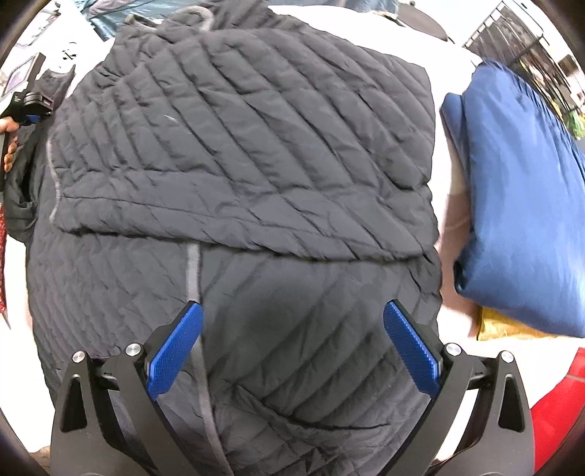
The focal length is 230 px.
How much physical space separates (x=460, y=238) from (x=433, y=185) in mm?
59

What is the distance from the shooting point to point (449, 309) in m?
0.178

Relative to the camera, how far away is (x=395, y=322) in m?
0.100

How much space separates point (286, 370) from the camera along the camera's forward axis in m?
0.154

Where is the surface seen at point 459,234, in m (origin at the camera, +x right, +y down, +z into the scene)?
(0.164, -0.011, 0.177)

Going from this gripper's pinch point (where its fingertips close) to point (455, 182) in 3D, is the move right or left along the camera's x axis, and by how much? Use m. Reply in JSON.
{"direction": "right", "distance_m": 0.164}

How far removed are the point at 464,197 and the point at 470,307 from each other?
11.5cm

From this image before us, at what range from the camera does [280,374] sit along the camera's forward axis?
0.503ft

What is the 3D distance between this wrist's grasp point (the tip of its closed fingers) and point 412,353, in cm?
7.2

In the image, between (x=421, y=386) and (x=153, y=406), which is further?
(x=421, y=386)

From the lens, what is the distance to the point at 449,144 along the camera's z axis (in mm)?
182

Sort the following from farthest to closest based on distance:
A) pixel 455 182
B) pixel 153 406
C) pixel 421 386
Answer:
pixel 455 182
pixel 421 386
pixel 153 406

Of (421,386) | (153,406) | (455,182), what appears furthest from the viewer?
(455,182)

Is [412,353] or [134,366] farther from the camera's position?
[412,353]

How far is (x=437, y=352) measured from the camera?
0.221 ft

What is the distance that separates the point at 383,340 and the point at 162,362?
15.2 centimetres

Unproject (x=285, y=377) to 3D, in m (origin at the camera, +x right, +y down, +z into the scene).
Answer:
(-0.006, 0.102, 0.153)

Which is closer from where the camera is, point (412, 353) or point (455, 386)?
point (455, 386)

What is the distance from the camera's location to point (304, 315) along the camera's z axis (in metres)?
0.159

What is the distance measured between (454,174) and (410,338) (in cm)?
18.8

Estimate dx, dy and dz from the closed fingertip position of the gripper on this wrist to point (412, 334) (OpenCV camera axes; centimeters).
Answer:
(5.0, 0.1, -4.8)

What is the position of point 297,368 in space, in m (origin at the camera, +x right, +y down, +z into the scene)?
(0.004, 0.093, 0.154)

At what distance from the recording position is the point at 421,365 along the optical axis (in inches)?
2.76

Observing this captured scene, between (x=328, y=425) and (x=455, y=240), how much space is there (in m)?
0.204

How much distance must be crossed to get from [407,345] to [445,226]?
147 mm

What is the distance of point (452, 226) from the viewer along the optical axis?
0.178 m
